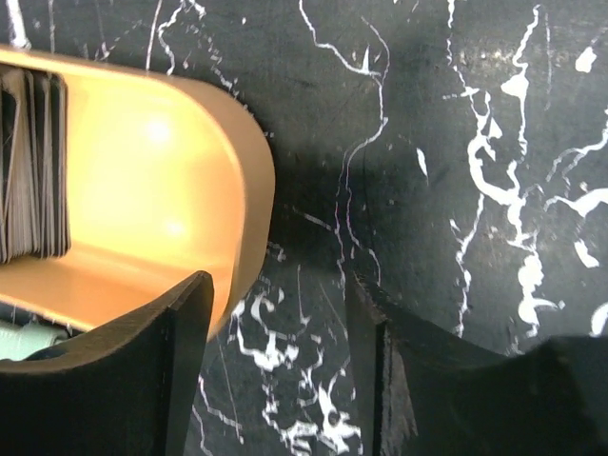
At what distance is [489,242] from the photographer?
160 mm

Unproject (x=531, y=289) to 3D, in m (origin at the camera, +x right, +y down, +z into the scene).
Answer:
(0.089, 0.024, 0.163)

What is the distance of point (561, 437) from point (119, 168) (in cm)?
18.6

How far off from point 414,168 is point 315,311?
0.254ft

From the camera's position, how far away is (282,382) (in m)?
0.207

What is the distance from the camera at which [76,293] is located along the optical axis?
0.179 m

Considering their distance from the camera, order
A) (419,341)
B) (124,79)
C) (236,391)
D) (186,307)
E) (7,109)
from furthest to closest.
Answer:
(236,391) → (7,109) → (124,79) → (186,307) → (419,341)

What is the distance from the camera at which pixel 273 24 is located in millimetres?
153

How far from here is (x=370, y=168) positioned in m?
0.162

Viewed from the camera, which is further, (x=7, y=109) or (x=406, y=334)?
(x=7, y=109)

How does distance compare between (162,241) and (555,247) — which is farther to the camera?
(162,241)

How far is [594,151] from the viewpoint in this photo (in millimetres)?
142

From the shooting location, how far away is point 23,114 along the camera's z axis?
16.8 centimetres

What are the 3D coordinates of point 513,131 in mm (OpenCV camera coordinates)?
(74, -34, 146)

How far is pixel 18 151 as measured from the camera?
0.564 ft

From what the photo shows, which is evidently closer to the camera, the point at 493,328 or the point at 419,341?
the point at 419,341

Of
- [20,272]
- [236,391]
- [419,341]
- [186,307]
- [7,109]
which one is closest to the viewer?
[419,341]

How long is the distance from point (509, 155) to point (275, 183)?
0.088 meters

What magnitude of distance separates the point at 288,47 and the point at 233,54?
0.074 ft

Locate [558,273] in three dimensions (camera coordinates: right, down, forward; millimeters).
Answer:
(98, 17, 158)

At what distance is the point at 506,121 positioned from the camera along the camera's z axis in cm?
14.6

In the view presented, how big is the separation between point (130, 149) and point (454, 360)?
0.160 meters

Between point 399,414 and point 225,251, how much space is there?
121 millimetres
